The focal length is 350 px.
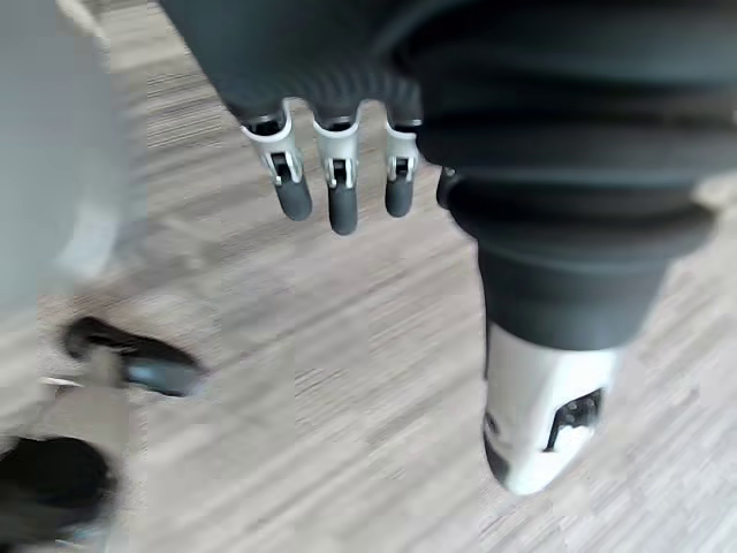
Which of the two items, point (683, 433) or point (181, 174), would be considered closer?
point (181, 174)

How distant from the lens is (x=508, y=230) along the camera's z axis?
58mm

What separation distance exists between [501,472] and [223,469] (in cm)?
63.0

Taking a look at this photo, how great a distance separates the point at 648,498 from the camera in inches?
44.72

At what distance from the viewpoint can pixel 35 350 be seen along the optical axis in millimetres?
476

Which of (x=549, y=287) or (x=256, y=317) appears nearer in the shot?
(x=549, y=287)

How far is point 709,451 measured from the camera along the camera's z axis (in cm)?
130.0

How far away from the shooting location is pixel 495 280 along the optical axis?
0.068 m

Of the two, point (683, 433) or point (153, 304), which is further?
point (683, 433)

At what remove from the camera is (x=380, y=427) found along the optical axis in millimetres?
702

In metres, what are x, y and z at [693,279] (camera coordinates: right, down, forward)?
(1.052, -0.021, 1.173)

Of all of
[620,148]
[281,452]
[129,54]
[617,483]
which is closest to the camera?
[620,148]

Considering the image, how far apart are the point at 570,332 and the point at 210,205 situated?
589mm

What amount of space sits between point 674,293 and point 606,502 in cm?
68.2

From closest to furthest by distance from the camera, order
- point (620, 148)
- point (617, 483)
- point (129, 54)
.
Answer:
1. point (620, 148)
2. point (129, 54)
3. point (617, 483)

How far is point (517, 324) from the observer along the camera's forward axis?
69mm

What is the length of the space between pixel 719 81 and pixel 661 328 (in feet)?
4.480

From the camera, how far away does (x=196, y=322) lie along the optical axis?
1.823 ft

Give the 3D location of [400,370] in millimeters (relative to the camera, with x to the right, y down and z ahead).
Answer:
(42, 172, 711)

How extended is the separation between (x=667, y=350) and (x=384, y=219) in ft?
3.525

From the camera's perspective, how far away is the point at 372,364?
684mm

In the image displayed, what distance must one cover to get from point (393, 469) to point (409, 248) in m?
0.456

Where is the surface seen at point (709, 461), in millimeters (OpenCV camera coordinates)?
(1242, 662, 1304)
